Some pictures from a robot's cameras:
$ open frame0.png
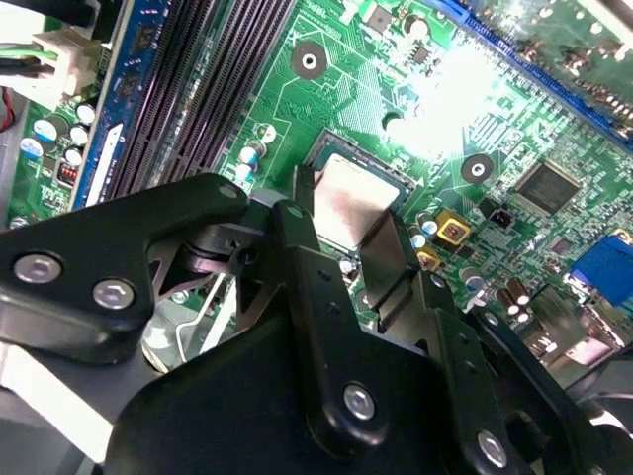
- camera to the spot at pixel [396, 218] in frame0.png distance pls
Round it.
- About 6 in from the camera.
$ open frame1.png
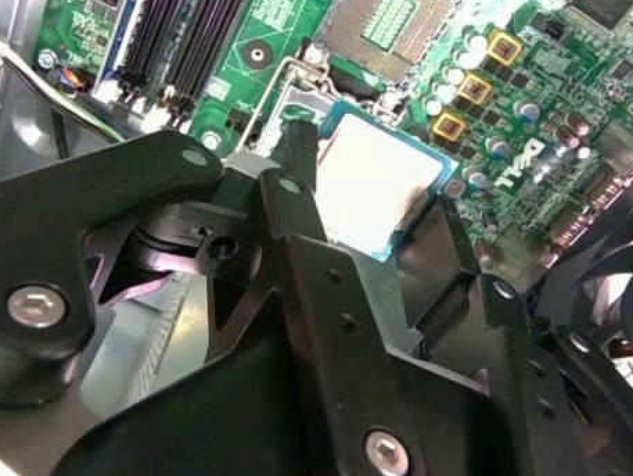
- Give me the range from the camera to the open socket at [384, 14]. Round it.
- The camera is 8 in from the open socket at [384, 14].
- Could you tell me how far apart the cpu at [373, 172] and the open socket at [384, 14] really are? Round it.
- They're about 4 in apart.
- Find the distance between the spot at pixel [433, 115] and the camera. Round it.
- I'd estimate 9 in.
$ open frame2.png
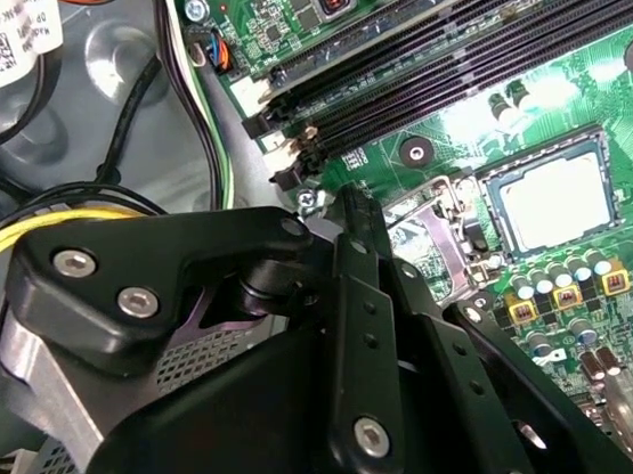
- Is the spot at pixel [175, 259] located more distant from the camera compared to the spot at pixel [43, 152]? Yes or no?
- No
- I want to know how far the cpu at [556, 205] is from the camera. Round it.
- I'd estimate 6 in.
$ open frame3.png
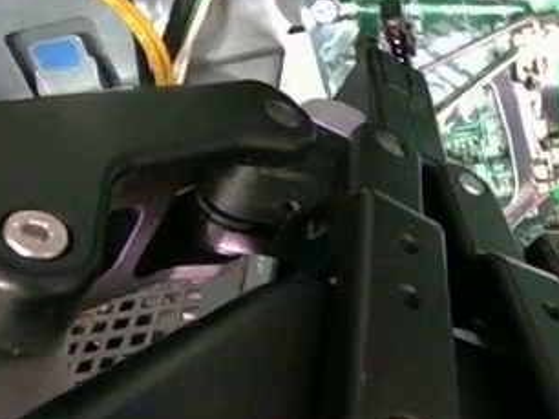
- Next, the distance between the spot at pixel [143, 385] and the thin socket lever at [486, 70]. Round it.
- Close to 6 in.
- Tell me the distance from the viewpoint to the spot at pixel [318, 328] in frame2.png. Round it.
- Around 4 in.
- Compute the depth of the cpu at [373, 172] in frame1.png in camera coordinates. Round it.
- 6 in or so.
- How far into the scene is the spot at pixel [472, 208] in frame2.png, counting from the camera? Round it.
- Its depth is about 7 in.
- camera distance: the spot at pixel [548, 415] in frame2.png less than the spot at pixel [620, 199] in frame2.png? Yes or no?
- Yes
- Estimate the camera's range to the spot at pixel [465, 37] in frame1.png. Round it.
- Depth: 8 in.
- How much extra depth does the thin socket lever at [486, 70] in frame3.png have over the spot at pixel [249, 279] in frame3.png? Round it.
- It's 3 in deeper.
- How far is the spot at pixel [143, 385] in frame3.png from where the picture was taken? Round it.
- The depth is 3 in.
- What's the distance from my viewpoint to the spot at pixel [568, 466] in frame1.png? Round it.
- About 3 in.
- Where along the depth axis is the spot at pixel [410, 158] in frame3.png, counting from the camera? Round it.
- I'd say 5 in.
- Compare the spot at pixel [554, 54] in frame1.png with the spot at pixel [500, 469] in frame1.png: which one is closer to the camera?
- The spot at pixel [500, 469] in frame1.png is nearer.
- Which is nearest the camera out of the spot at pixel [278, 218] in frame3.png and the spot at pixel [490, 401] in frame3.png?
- I'd say the spot at pixel [490, 401] in frame3.png.
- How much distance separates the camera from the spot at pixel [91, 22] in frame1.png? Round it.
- I'd say 8 in.
